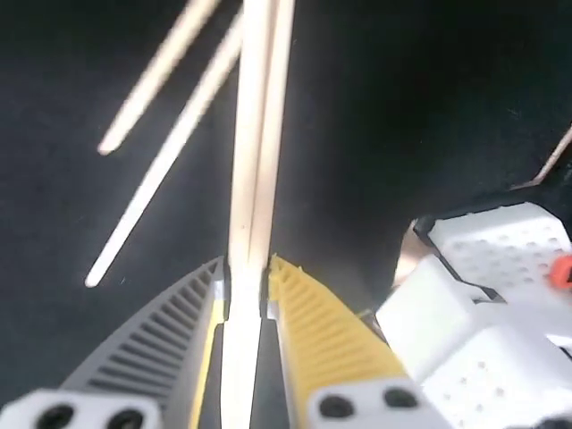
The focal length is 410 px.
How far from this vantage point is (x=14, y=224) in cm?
19.1

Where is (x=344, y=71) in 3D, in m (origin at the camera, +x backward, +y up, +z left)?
(-0.171, 0.057, -0.029)

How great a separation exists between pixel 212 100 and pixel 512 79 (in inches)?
5.12

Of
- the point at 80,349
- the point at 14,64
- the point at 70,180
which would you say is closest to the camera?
the point at 14,64

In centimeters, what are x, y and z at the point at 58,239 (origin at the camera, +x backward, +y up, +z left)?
(-19.7, -1.5, 10.5)

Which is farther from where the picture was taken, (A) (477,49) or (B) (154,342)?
(A) (477,49)

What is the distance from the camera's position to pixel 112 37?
0.16 m

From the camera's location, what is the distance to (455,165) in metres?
0.19

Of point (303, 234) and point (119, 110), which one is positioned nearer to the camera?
point (119, 110)

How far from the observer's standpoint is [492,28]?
16.6cm

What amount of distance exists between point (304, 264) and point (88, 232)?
10.8 centimetres

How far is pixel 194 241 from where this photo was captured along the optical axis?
0.20 metres

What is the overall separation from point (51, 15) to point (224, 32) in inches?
2.57

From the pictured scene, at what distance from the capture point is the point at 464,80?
0.576 ft

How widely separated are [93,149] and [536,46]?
194 millimetres

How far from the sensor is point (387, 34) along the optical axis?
0.17 meters

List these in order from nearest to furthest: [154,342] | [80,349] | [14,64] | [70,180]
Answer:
[154,342], [14,64], [70,180], [80,349]

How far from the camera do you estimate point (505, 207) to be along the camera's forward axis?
206 millimetres

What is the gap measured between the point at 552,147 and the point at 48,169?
9.16 inches

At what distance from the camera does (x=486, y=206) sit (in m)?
0.21

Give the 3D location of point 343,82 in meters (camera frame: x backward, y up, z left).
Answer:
(-0.173, 0.054, -0.029)

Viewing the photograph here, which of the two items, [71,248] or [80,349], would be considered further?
[80,349]
